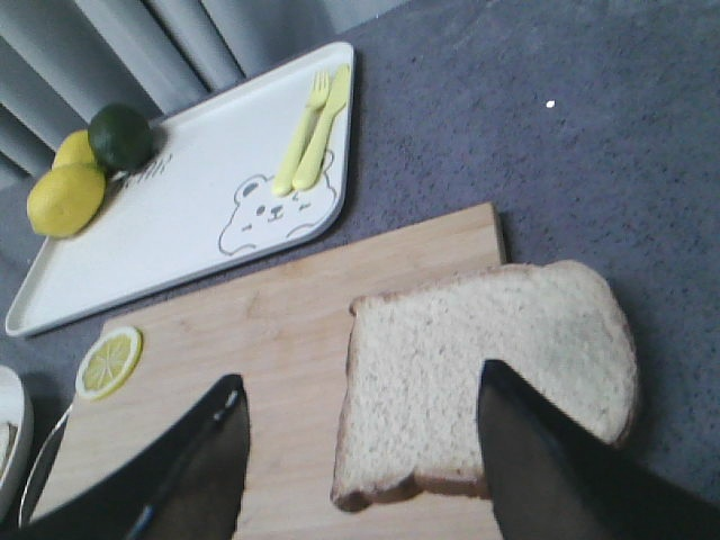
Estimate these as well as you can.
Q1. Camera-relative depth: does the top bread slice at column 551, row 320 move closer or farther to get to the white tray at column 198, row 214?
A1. farther

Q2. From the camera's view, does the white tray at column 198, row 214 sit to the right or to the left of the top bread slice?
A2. left

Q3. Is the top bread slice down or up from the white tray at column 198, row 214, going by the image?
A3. down

